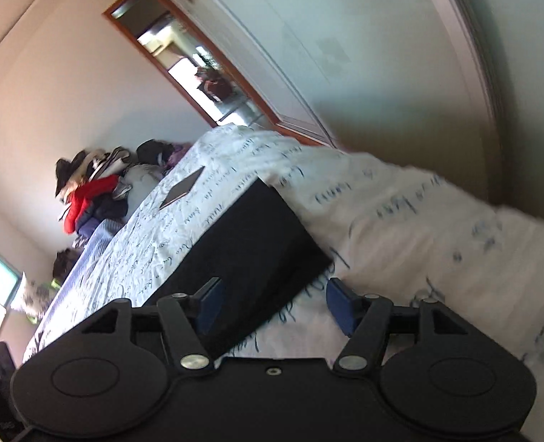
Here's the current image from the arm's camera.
| pixel (58, 110) z distance from camera | 194.5 cm. |
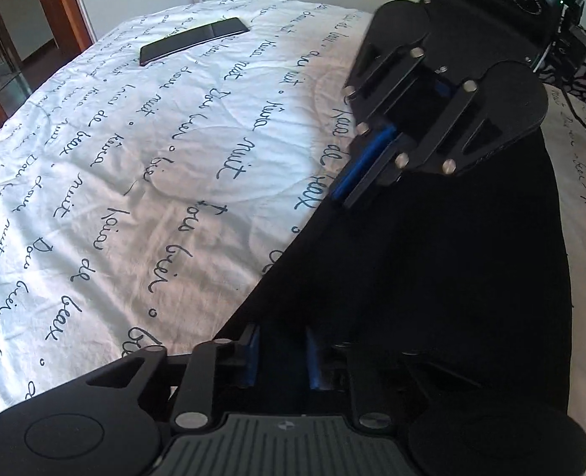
| pixel (445, 14) z distance from camera | 14.2 cm. |
